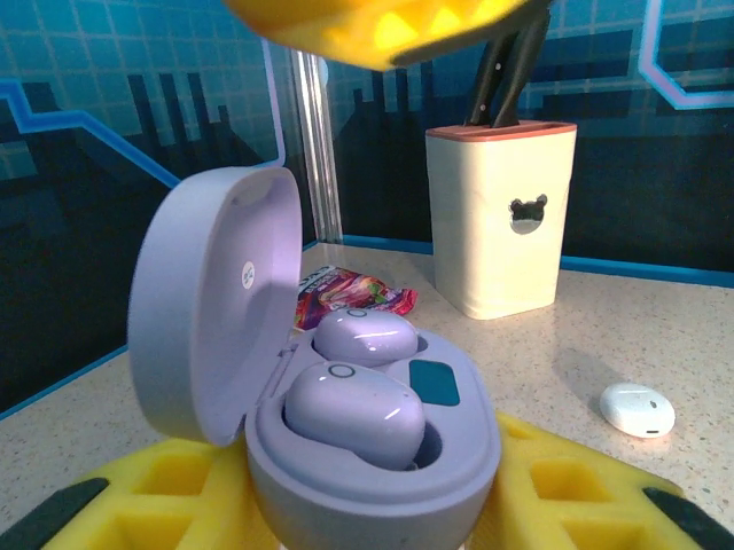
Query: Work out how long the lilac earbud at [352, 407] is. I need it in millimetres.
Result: 20mm
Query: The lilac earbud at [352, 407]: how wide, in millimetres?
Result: 12mm
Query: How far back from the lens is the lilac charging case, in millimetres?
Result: 65mm
